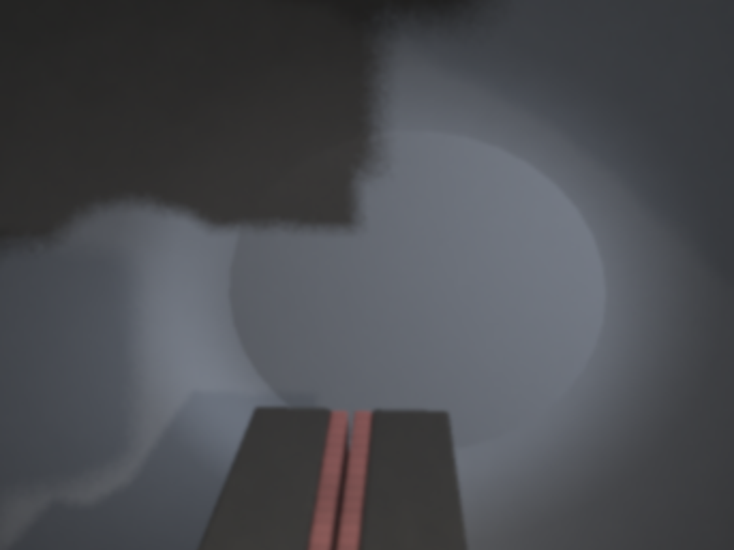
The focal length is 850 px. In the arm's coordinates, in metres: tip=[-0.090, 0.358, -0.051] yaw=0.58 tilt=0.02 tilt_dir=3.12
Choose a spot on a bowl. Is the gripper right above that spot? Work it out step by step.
Bowl: pixel (429, 219)
Spot straight below the gripper: (379, 273)
Gap right in the picture ≈ 0.009 m
Gap up in the picture ≈ 0.011 m
Picture right, in the arm's axes = (cos(yaw), sin(yaw)) = (cos(0.58), sin(0.58)) = (0.836, 0.548)
Picture up, in the arm's axes = (-sin(yaw), cos(yaw)) = (-0.548, 0.836)
Move = gap right × picture right + gap up × picture up = 0.009 × (0.836, 0.548) + 0.011 × (-0.548, 0.836) = (0.001, 0.014) m
Goal = tip + move = (-0.090, 0.358) + (0.001, 0.014) = (-0.089, 0.372) m
Length of the move = √(0.001² + 0.014²) = 0.014 m
Lined up (within 0.02 m)? 0.014 < 0.02, so yes
